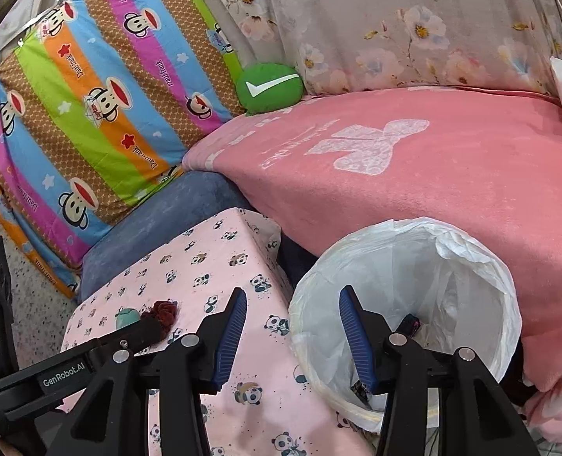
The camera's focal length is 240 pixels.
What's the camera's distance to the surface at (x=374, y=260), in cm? Somewhere near 32.9 cm.
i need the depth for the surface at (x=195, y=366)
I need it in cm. Roughly 7.1 cm.
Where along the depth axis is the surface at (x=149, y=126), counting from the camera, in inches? About 36.2 in from the camera.
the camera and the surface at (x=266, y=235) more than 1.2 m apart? No
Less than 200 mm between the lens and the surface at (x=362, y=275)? No
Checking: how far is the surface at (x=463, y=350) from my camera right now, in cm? Estimated at 6.1 cm.
